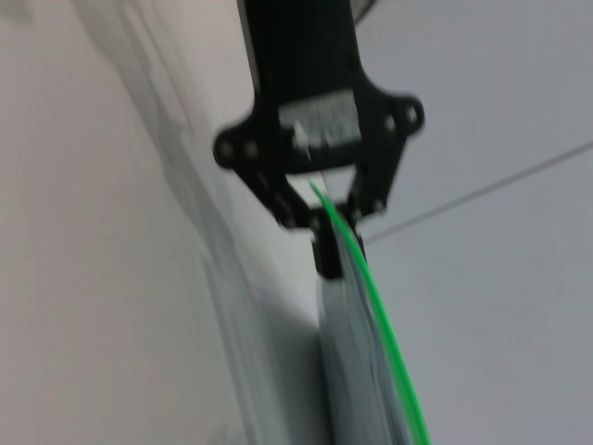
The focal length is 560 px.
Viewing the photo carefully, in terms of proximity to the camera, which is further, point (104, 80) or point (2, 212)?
point (104, 80)

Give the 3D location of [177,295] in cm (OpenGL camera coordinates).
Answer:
(-4.9, -2.8, -22.0)

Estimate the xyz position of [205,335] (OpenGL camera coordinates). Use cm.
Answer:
(-4.0, -4.5, -22.8)

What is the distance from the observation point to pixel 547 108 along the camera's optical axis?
67.6 centimetres

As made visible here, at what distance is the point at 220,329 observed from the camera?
244 millimetres

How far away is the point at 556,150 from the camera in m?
0.65

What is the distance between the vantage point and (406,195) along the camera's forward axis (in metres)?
0.71

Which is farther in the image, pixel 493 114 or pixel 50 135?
pixel 493 114

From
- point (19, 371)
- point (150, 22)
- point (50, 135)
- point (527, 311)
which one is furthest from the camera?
point (527, 311)

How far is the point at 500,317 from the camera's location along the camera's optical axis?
0.56m

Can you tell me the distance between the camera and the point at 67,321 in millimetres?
156

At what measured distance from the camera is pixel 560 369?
0.51m

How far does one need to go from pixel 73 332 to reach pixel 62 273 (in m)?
0.02

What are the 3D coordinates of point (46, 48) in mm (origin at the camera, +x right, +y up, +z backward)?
(-91, 62, -201)

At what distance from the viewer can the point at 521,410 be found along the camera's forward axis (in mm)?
503

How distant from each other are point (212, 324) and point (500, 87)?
1.923ft

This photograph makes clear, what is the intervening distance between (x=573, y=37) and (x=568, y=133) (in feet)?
0.41

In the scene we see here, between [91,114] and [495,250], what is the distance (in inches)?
19.63

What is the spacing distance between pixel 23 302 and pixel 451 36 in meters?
0.71

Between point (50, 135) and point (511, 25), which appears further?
point (511, 25)

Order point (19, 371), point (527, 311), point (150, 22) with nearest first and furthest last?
1. point (19, 371)
2. point (150, 22)
3. point (527, 311)

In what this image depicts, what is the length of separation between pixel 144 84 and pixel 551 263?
1.527 feet

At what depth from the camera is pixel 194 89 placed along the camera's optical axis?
35.2cm
